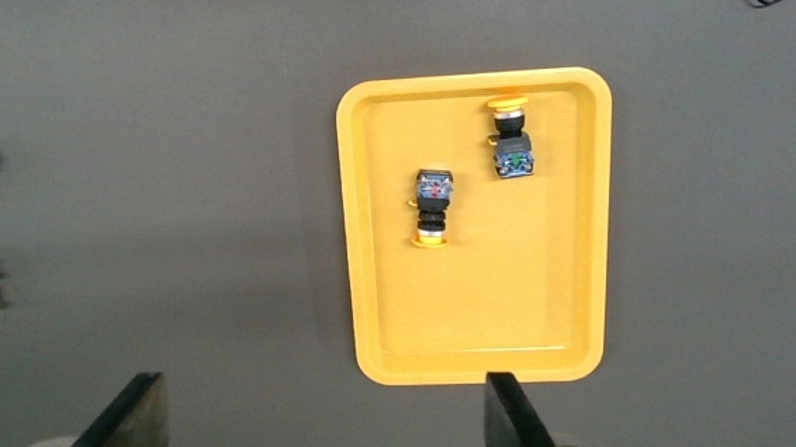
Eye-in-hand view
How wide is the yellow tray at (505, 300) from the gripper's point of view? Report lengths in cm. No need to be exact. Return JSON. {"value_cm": 26}
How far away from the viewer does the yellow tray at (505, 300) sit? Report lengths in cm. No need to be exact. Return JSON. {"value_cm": 60}
